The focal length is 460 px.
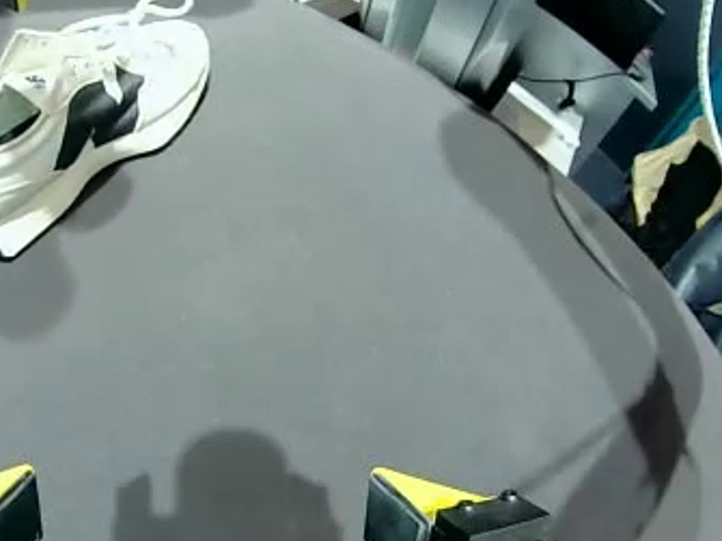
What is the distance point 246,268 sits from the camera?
0.32 metres

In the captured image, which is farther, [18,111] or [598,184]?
[598,184]

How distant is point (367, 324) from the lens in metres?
0.33

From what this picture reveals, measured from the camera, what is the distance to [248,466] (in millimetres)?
256

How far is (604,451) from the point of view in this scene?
351mm

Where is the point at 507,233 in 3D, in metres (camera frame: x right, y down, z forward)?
(0.144, -0.036, 0.426)

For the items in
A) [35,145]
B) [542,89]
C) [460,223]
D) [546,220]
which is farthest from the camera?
[542,89]

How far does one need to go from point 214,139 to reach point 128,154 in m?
0.08

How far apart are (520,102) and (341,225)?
831 millimetres

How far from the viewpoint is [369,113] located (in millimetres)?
451

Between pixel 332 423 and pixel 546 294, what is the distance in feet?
0.79

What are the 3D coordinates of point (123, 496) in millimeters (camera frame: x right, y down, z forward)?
(-135, 136, 221)

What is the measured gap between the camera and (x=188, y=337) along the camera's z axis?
284mm

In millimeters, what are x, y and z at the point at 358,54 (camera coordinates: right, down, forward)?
(12, -255, 506)

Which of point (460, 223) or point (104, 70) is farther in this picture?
point (460, 223)

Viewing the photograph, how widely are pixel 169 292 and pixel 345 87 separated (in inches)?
11.66

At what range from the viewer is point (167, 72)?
1.086 feet

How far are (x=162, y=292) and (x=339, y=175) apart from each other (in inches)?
7.23

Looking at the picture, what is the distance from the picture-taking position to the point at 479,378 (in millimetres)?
341

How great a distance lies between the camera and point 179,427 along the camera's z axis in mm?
253

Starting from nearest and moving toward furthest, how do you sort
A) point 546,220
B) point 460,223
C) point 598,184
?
point 460,223 → point 546,220 → point 598,184

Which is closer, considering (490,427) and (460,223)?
(490,427)

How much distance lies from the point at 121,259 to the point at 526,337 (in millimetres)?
332
